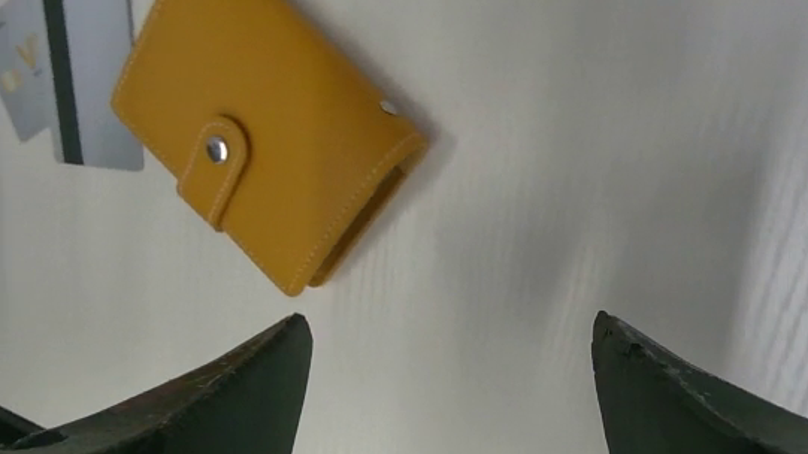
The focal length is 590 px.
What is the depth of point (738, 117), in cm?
15.4
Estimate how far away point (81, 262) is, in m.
0.267
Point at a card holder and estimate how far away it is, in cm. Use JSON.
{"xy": [281, 144], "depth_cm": 19.0}
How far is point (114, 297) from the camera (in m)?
0.263
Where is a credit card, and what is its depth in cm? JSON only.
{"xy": [20, 69], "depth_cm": 25.5}
